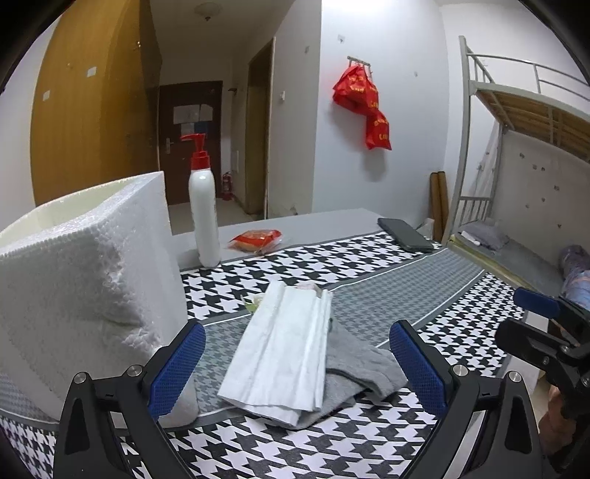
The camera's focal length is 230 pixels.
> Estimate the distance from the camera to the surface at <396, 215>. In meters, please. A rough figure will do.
1.9 meters
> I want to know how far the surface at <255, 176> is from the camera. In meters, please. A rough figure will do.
2.7 meters
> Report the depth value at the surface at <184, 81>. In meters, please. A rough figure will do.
2.5 meters
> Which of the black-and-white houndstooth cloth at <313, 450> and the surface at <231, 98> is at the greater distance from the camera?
The surface at <231, 98>
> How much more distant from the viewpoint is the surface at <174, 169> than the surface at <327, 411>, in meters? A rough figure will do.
3.0 meters
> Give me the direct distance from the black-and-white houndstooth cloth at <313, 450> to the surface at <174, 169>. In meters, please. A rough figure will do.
3.9 meters
